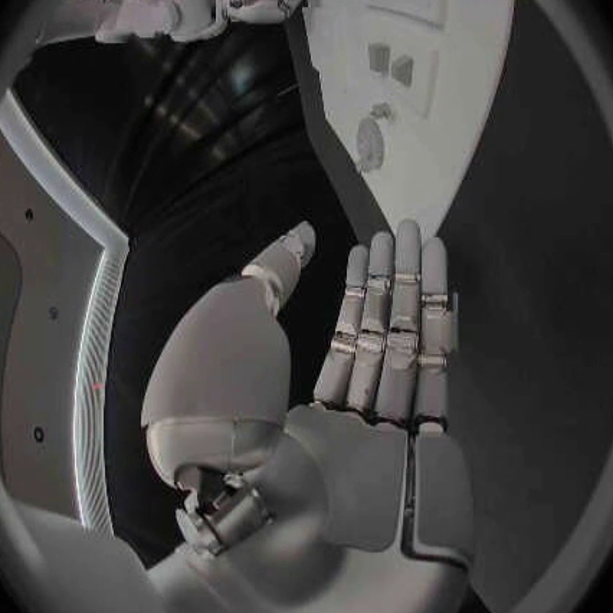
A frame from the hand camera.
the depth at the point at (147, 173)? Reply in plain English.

Roughly 41.4 inches from the viewpoint.

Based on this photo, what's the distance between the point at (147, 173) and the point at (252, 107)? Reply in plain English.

34.5 inches

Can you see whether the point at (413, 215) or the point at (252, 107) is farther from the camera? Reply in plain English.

the point at (252, 107)

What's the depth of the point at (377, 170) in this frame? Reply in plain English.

Approximately 8.3 inches.

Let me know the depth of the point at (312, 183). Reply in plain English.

Roughly 52.8 inches from the viewpoint.

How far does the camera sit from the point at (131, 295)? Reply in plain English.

The point at (131, 295) sits about 50.4 inches away.

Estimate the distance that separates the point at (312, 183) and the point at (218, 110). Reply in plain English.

They're about 30.6 inches apart.

